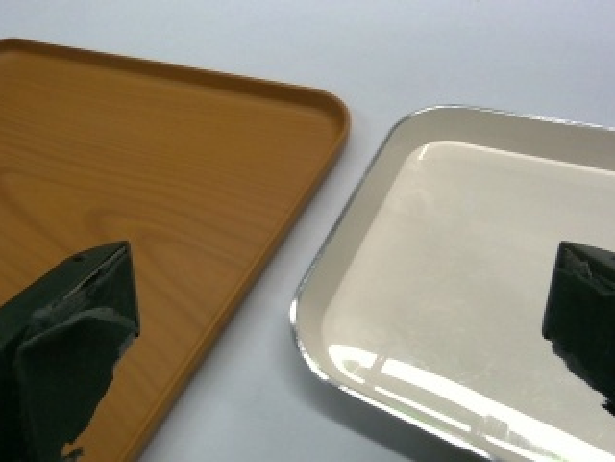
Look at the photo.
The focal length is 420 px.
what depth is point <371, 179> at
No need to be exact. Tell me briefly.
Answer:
Looks like 19 cm.
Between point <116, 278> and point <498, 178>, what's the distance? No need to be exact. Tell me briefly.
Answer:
About 18 cm.
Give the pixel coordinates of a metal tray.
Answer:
<512, 239>
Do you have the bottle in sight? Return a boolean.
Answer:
false
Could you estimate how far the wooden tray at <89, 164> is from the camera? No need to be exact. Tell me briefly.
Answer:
Estimated at 25 cm.
